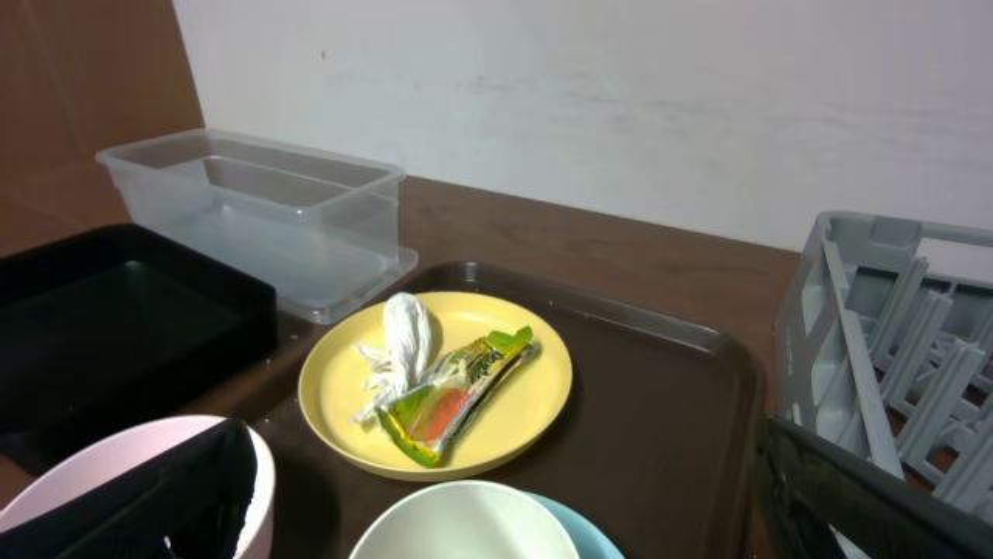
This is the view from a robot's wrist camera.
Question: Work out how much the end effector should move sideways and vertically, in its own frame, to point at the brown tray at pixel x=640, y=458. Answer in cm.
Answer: 8.8 cm right and 15.4 cm down

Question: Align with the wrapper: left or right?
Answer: left

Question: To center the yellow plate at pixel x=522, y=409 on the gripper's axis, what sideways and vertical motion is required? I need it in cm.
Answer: 1.9 cm right and 14.7 cm down

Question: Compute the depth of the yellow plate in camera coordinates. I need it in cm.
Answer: 33.4 cm

